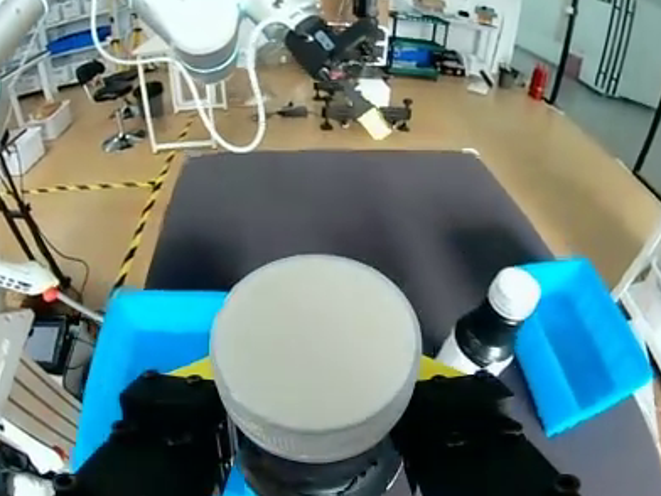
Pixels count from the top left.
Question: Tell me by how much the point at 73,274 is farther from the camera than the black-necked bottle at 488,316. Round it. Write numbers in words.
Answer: One hundred ten centimetres

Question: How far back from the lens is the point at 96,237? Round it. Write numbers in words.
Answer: One hundred fifty-five centimetres

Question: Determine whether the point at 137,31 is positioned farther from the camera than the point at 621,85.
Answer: Yes

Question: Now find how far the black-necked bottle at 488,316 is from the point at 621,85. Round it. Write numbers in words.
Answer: Four hundred twenty-seven centimetres

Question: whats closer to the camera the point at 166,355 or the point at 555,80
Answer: The point at 166,355

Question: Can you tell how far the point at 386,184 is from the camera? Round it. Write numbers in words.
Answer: Sixty-eight centimetres

